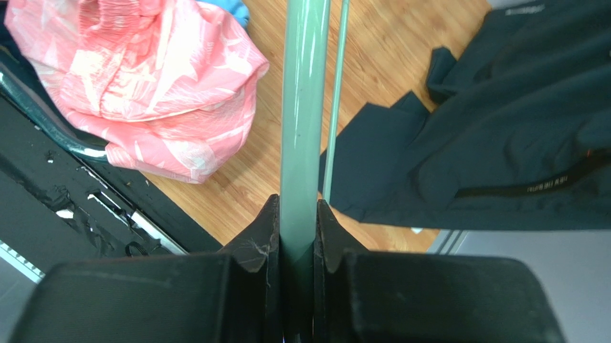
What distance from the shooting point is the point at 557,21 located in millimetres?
404

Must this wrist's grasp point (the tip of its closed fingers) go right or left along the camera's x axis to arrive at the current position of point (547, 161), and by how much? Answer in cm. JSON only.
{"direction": "right", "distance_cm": 22.4}

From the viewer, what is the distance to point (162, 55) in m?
0.334

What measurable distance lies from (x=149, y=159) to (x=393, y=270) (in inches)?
13.16

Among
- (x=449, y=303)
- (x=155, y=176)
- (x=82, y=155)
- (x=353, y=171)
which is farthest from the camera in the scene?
(x=353, y=171)

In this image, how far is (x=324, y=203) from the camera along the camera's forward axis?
0.132 metres

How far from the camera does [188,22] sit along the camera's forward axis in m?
0.303

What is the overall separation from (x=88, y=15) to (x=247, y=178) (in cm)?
25.7

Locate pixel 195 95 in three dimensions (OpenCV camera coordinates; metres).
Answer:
(-0.108, -0.076, 0.312)

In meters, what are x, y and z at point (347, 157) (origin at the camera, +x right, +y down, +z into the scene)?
(0.072, -0.021, 0.488)

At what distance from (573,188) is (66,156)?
534mm

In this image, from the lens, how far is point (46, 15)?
31.1 cm

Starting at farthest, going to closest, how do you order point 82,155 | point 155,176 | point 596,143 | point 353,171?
point 353,171 → point 155,176 → point 82,155 → point 596,143

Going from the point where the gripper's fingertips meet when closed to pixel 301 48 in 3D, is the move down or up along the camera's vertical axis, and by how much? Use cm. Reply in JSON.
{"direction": "up", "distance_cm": 5.1}

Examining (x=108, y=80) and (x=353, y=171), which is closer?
(x=108, y=80)

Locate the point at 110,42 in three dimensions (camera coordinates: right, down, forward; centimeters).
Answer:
(-20.3, -13.7, 32.4)

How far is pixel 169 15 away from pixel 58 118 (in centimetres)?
16.4

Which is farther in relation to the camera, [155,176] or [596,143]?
[155,176]

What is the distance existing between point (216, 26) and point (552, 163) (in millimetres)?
343

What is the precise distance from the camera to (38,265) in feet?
1.175

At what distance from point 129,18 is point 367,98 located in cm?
36.1

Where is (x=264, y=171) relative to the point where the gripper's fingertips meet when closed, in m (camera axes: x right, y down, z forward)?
(-0.054, -0.016, 0.308)

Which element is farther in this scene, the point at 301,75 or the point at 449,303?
the point at 301,75

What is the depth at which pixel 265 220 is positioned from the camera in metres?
0.110

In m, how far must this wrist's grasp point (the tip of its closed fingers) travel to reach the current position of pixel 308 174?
0.059

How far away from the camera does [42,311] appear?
0.101 feet

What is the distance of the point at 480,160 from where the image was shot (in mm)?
346
